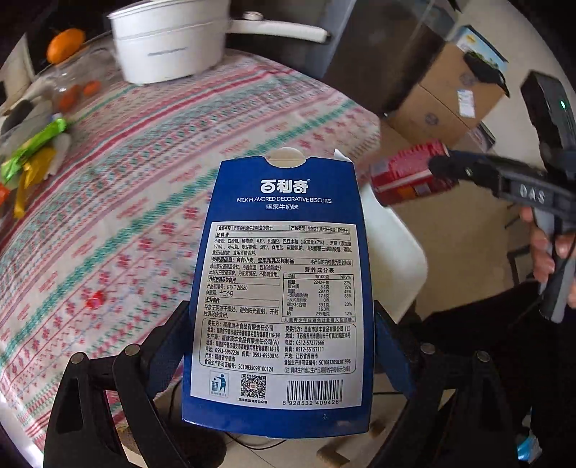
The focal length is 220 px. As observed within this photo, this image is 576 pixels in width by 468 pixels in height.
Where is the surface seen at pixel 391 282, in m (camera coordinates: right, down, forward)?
(0.208, 0.075, 0.377)

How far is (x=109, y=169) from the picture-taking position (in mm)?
214

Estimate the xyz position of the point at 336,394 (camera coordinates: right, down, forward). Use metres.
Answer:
(0.024, 0.066, 0.077)

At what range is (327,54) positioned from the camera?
1.253ft

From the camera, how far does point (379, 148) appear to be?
0.30m

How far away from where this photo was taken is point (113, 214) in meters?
0.20

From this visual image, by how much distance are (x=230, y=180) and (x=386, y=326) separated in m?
0.12

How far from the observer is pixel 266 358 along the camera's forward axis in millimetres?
87

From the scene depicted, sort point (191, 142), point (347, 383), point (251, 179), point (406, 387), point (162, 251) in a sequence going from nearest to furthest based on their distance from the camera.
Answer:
point (406, 387), point (347, 383), point (251, 179), point (162, 251), point (191, 142)

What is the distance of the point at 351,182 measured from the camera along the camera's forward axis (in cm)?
12.5

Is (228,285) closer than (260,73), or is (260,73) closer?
(228,285)

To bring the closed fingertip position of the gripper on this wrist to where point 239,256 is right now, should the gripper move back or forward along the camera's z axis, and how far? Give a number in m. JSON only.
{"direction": "back", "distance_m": 0.023}

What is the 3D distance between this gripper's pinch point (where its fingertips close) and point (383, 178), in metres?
0.15

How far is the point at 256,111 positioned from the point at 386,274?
37.0cm

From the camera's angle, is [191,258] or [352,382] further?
[191,258]

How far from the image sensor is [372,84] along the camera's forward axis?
0.60 metres

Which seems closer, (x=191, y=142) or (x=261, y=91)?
(x=191, y=142)

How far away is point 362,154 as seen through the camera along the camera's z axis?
29.4cm

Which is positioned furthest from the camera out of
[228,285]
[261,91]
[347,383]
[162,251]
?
[261,91]

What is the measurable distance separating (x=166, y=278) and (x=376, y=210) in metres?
0.34

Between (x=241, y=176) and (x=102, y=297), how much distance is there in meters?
0.18

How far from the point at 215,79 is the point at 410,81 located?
1020mm

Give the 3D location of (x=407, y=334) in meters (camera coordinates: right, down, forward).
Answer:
(0.053, 0.038, 0.076)

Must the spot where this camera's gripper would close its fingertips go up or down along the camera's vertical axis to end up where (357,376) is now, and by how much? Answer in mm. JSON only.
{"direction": "down", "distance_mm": 24}

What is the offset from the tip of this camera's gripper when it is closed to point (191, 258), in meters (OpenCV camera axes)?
(-0.086, -0.020, 0.067)

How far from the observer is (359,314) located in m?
0.09

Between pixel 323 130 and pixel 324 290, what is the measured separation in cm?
27.8
